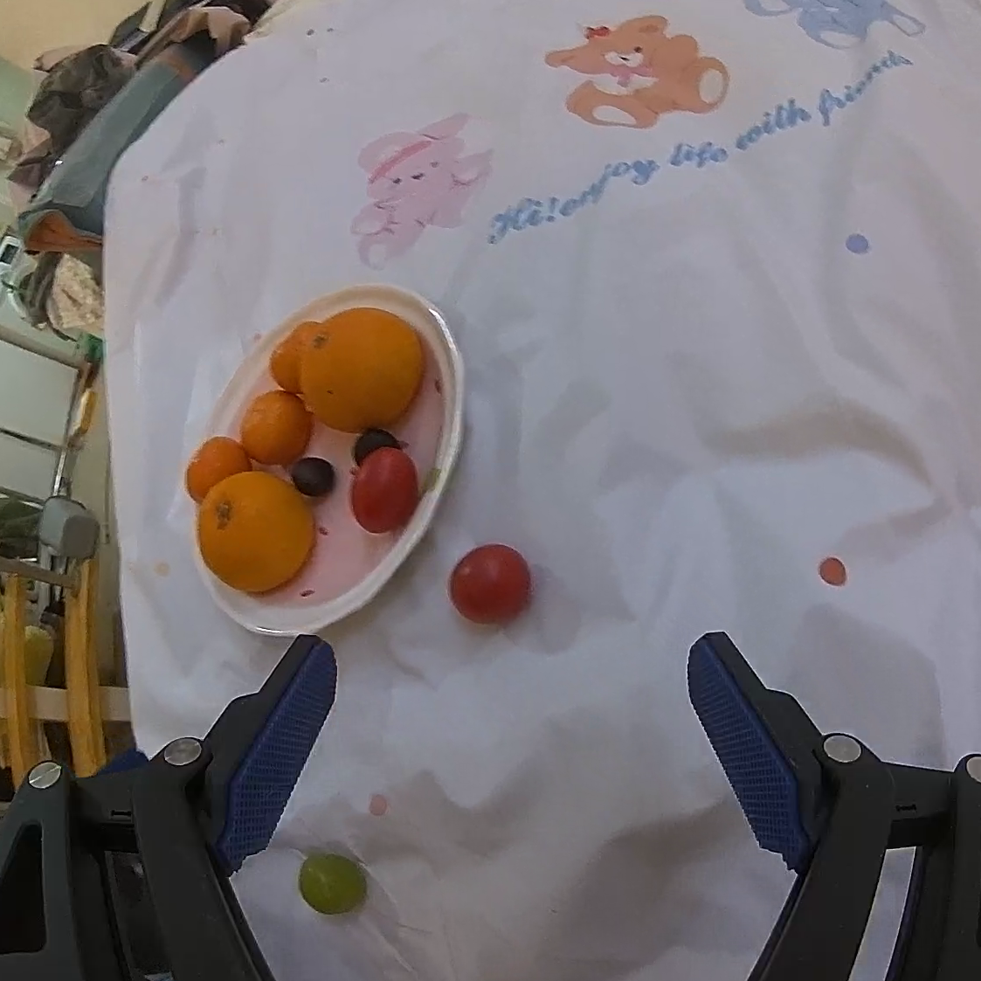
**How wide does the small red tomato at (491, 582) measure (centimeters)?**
around 3.2 cm

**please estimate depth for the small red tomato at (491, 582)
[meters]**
around 0.200 m

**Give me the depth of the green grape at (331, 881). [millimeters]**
around 182 mm

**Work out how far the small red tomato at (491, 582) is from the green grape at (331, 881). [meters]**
around 0.154 m

